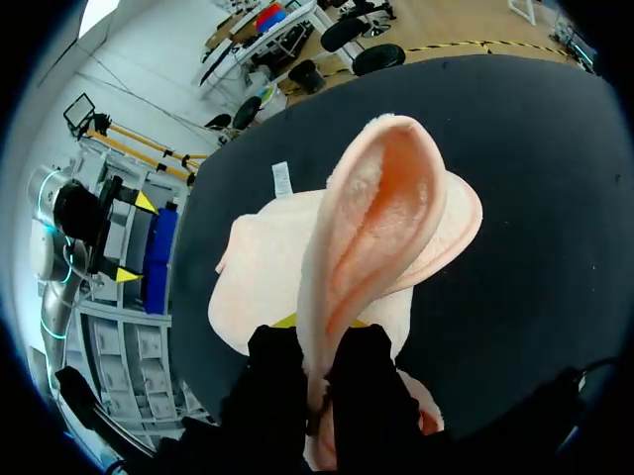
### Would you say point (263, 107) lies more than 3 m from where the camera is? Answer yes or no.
No

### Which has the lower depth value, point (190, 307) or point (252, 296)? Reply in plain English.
Point (252, 296) is closest.

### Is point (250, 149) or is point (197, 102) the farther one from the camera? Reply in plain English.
It's point (197, 102).

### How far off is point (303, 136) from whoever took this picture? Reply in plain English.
It's roughly 0.305 m from the lens.

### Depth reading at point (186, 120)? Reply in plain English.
Approximately 1.575 m.

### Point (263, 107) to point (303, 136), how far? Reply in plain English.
~1.673 m

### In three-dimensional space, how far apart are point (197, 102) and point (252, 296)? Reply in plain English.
Just about 2.416 m.

